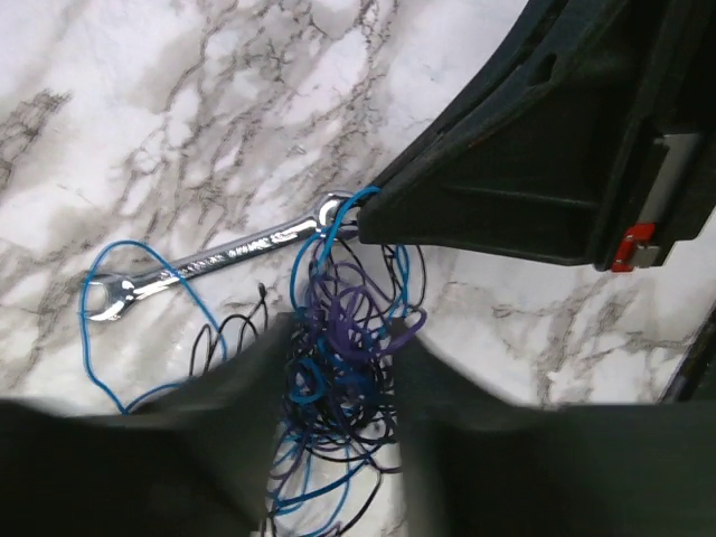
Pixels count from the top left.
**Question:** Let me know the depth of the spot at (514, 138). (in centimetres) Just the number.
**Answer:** 13.2

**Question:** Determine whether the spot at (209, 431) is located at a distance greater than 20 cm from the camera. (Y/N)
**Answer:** N

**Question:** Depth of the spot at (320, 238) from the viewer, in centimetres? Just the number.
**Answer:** 23.9

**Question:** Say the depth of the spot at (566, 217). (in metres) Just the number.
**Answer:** 0.147

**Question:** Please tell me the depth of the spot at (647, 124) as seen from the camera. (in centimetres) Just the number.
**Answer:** 11.2

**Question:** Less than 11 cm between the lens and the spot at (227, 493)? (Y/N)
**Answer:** Y

